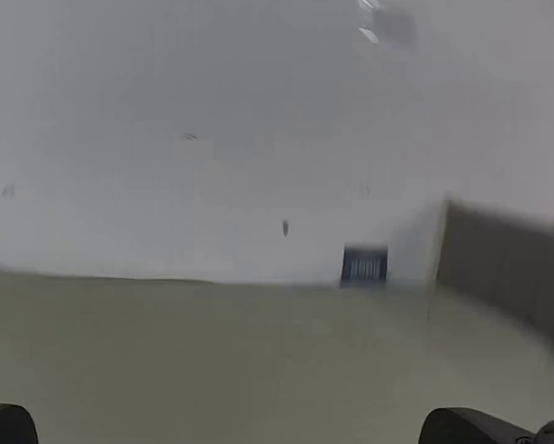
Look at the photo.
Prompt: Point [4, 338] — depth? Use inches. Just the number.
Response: 22.5

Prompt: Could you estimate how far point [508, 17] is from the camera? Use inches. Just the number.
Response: 48.8

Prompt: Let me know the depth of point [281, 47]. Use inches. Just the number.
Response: 42.7

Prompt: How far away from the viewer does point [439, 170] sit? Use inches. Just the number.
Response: 50.2

